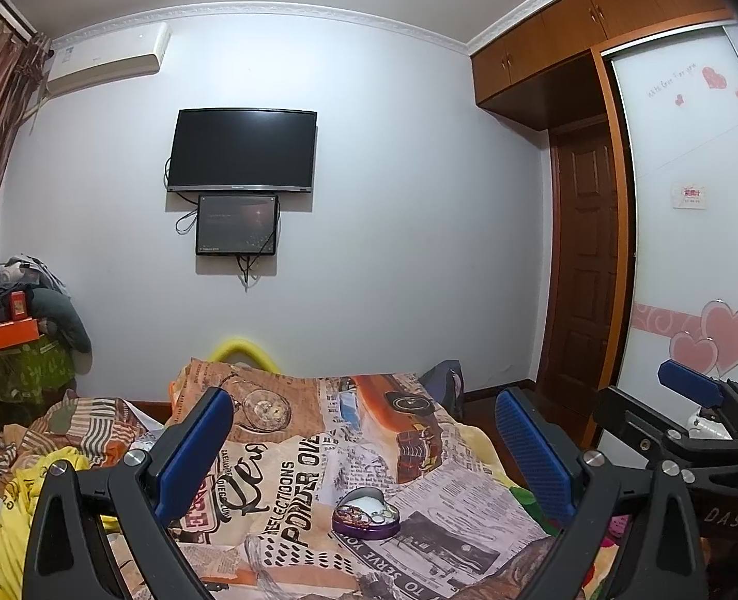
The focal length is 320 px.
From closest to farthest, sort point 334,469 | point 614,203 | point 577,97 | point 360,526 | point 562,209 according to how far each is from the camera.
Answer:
point 360,526 < point 334,469 < point 577,97 < point 614,203 < point 562,209

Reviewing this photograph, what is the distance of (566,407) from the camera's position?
185.0cm

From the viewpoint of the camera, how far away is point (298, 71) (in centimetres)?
140.4

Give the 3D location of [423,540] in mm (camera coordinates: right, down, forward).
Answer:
(81, 353, 365)

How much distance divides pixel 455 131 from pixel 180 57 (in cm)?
174.2

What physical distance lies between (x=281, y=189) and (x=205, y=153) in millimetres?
435

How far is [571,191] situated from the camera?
1.804m

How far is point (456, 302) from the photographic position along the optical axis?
1911 millimetres

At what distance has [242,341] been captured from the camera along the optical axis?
1.519m

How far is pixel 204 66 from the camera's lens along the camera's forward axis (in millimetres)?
1221

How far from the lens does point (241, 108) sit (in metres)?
1.285

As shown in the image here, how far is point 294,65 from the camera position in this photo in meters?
1.387

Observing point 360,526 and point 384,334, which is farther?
point 384,334

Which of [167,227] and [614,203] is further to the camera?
[614,203]

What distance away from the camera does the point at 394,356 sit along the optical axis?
5.980ft

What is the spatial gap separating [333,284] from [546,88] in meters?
1.698

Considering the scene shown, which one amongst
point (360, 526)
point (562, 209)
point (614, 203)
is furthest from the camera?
point (562, 209)

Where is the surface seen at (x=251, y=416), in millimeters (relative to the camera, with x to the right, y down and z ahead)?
(-291, 287, 713)

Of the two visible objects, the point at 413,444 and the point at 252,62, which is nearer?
the point at 413,444

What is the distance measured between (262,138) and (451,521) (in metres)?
1.617

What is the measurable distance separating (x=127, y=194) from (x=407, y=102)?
1.652 m

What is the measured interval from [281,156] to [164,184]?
0.627m

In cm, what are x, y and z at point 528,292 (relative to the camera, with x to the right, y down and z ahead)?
(117.4, -5.5, 212.7)
